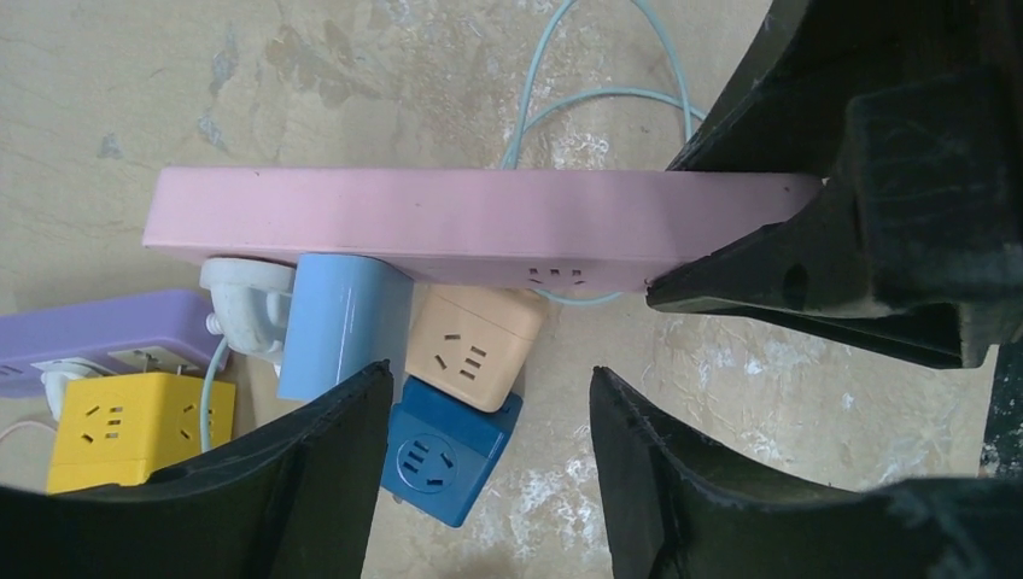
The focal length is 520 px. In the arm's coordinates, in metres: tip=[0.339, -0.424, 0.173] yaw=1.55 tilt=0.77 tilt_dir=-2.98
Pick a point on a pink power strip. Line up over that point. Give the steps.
Pink power strip: pixel (551, 229)
Where the gripper would land: (537, 326)
Offset right in the picture ≈ 0.017 m
Offset up in the picture ≈ 0.042 m
Picture right, in the arm's axes = (cos(yaw), sin(yaw)) = (cos(1.55), sin(1.55)) = (0.021, 1.000)
Picture up, in the arm's axes = (-sin(yaw), cos(yaw)) = (-1.000, 0.021)
Move = offset right × picture right + offset up × picture up = 0.017 × (0.021, 1.000) + 0.042 × (-1.000, 0.021) = (-0.042, 0.018) m
Goal = tip + move = (0.339, -0.424) + (-0.042, 0.018) = (0.297, -0.406) m
Distance to move = √((-0.042)² + 0.018²) = 0.046 m
Already lined up (within 0.02 m)? 0.046 ≥ 0.02, so no
